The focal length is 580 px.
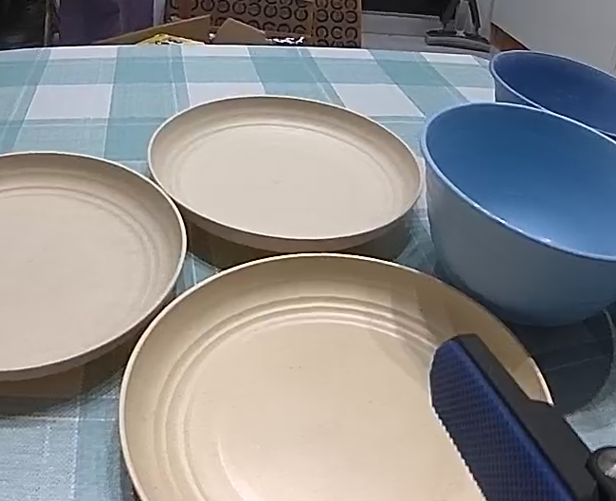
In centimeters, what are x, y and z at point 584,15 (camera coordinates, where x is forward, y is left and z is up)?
(163.5, -93.4, 70.6)

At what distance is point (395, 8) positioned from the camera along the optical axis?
2.114 meters

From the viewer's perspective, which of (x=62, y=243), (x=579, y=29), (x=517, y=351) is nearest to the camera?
(x=517, y=351)

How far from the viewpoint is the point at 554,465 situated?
0.078m

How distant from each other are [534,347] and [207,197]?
0.240 metres

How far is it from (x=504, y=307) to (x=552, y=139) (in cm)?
14.6

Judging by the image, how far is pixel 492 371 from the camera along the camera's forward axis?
0.104 m

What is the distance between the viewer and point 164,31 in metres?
1.080

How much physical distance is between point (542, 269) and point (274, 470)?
0.153 meters

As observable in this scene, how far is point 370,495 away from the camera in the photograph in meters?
0.240

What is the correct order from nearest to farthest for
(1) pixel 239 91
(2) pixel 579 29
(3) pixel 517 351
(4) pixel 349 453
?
1. (4) pixel 349 453
2. (3) pixel 517 351
3. (1) pixel 239 91
4. (2) pixel 579 29

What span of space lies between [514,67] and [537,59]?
1.28 inches

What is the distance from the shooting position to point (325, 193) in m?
0.428

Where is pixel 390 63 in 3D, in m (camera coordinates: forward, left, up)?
(0.662, -0.104, 0.217)

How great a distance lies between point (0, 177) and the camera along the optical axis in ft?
1.171

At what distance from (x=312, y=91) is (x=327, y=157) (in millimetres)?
140

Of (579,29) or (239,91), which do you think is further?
(579,29)

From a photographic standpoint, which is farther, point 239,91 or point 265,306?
point 239,91

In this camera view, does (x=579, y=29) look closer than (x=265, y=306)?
No

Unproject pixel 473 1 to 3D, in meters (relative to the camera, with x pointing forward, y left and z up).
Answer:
(2.067, -0.682, 0.931)

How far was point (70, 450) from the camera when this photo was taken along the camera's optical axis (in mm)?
234

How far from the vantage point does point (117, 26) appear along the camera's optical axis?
3.307 ft

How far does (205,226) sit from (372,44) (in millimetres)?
1868
